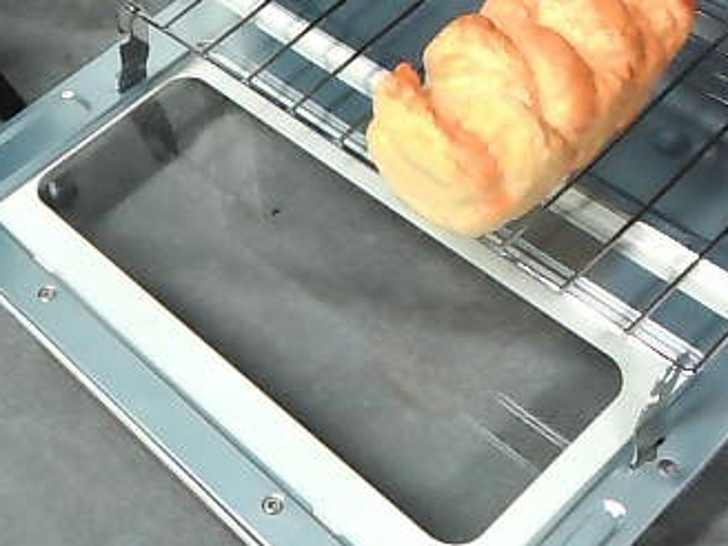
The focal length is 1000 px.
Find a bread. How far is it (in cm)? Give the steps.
Pixel: (538, 78)
Edges: (480, 10), (596, 157)
Apparent size = √((596 − 480)² + (157 − 10)²) = 187 px
True size ≈ 5.7 cm
Depth = focal length × true size / apparent size = 1000 × 5.7 / 187 = 30.5 cm
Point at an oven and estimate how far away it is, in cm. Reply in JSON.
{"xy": [409, 405], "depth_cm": 37.3}
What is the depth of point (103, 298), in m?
0.380
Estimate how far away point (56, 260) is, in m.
0.393
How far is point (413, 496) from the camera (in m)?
0.355
